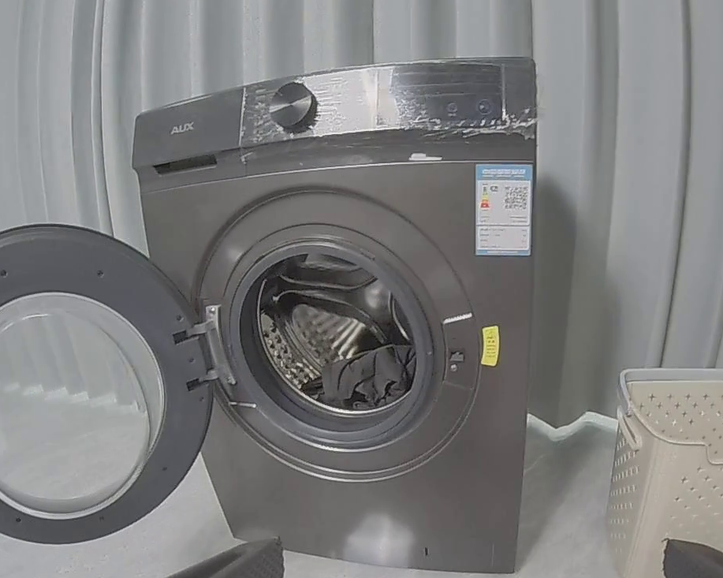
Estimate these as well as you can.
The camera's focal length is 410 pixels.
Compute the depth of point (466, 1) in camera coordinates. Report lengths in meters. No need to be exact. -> 0.87 meters
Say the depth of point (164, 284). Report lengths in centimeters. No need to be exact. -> 59 centimeters
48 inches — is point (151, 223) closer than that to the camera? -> Yes
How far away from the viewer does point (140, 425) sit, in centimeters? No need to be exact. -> 58 centimeters
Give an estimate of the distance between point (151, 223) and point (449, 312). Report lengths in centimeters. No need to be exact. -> 49 centimeters
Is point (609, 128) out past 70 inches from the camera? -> No
